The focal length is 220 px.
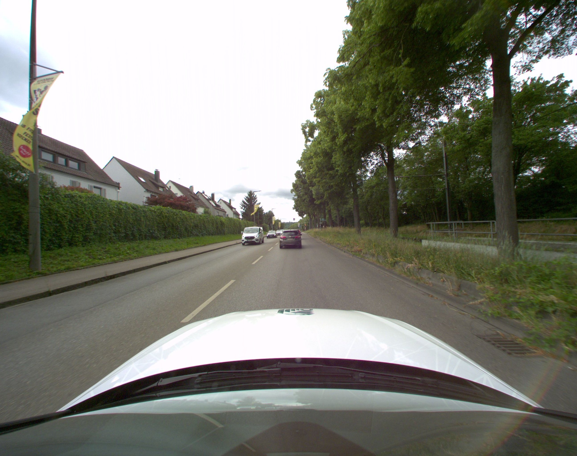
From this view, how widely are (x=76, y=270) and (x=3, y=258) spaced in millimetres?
2211

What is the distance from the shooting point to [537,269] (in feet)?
11.9

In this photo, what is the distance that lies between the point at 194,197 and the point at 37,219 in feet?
155

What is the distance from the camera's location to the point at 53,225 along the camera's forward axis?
10.4m

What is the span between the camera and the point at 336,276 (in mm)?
6874

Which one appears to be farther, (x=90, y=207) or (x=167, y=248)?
(x=167, y=248)

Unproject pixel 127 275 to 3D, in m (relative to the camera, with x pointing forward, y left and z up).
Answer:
(8.54, 6.51, -1.91)

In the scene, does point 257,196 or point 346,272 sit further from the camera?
point 257,196

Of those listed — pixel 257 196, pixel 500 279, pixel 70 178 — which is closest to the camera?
pixel 500 279

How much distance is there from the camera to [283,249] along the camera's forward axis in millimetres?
16412

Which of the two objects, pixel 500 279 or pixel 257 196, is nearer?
pixel 500 279

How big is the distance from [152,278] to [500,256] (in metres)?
9.78

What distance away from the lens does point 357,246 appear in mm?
12393

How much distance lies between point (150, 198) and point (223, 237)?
10.6 m

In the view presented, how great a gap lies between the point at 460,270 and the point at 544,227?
1895cm

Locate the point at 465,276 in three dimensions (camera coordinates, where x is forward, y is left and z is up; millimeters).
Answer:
(4637, -3712, -1056)

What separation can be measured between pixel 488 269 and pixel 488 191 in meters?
25.7

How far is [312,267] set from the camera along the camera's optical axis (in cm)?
845

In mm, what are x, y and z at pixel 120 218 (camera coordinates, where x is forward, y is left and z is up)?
(14550, 11625, 526)

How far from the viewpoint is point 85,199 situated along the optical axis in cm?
1214

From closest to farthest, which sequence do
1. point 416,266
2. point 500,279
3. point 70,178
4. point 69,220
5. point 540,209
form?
point 500,279 → point 416,266 → point 69,220 → point 540,209 → point 70,178

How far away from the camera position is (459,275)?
4.78 m

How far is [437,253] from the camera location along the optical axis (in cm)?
558
